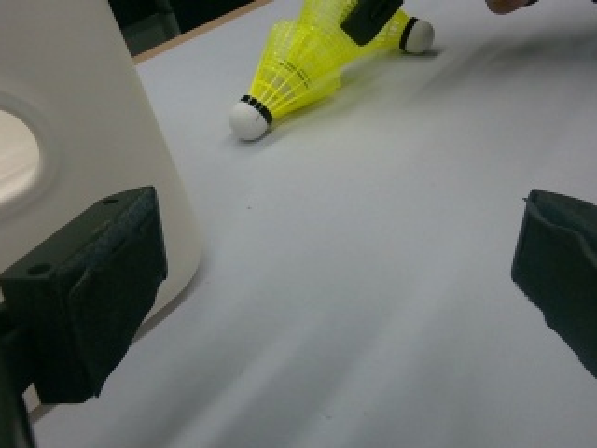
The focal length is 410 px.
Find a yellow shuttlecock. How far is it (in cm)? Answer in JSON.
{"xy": [299, 70], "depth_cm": 27.8}
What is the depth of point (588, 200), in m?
0.197
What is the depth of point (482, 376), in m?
0.143
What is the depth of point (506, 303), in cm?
16.3
